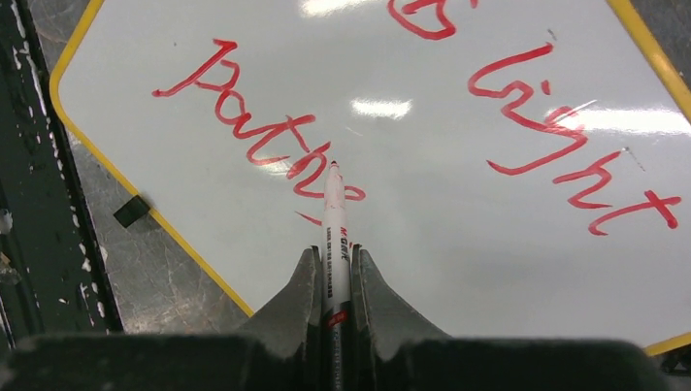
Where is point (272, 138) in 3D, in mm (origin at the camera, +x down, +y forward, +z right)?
(-33, 241, -42)

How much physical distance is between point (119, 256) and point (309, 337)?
0.923ft

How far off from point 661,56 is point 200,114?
0.228m

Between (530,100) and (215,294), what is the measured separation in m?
0.251

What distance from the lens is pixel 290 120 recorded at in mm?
233

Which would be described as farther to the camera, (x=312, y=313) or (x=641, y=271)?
(x=641, y=271)

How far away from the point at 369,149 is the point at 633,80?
123 millimetres

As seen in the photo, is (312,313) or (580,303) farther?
(580,303)

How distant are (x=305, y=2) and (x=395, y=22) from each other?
0.046m

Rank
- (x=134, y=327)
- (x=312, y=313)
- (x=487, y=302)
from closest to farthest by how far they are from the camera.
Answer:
1. (x=312, y=313)
2. (x=487, y=302)
3. (x=134, y=327)

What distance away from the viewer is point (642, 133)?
18.8 cm

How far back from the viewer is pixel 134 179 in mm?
280

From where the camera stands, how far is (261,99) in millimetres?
233

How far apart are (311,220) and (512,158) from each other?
0.389 feet

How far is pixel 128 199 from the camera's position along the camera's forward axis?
307 mm

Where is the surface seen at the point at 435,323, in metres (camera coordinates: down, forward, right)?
(0.080, 0.258, 0.056)

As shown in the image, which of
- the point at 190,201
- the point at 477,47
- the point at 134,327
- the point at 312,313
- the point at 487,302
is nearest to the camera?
the point at 312,313

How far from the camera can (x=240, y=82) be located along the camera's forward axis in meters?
0.233

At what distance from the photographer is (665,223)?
0.199 meters

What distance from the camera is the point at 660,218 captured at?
19.9cm

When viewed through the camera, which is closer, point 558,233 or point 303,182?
point 558,233

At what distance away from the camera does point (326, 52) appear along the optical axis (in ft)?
0.702

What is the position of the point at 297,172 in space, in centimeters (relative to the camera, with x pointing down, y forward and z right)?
(-1.3, 24.4, -2.8)
